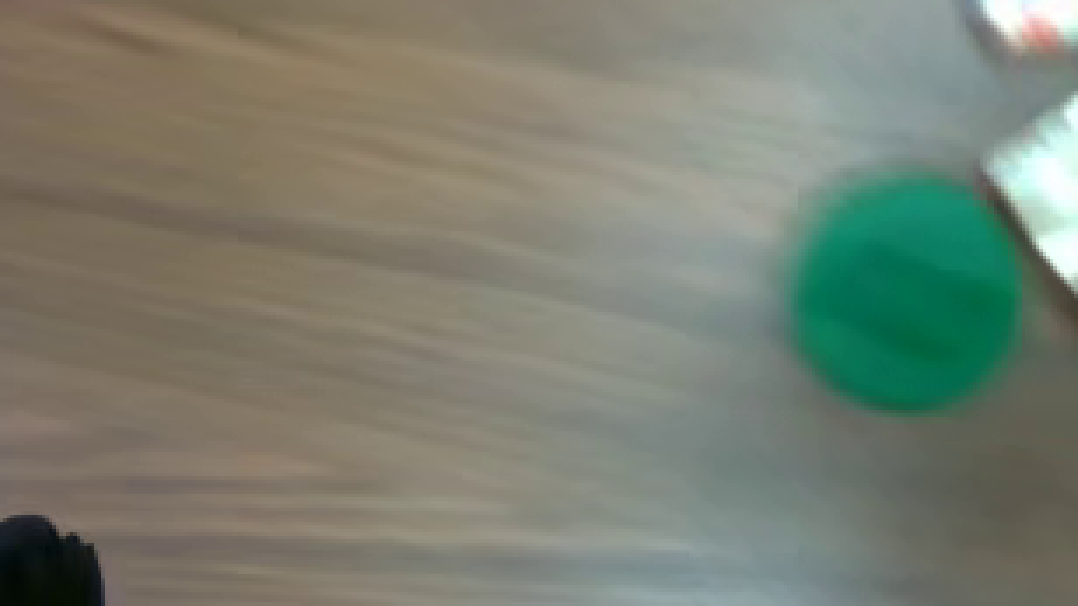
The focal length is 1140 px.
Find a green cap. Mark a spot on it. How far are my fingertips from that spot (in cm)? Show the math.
Where the fingertips would meet: at (673, 584), depth ≈ 9.5 cm
Green cap: at (908, 271), depth ≈ 31.8 cm
Ahead = object depth - fingertip depth = 31.8 - 9.5 = 22.3 cm
Right of the fingertips ≈ 6.5 cm
Down from the fingertips ≈ -0.6 cm
Total distance = √(ahead² + right² + down²) = √(22.3² + 6.5² + (-0.6)²) = 23.2 cm
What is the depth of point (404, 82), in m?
0.437
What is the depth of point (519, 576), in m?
0.426
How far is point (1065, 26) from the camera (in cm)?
36.8
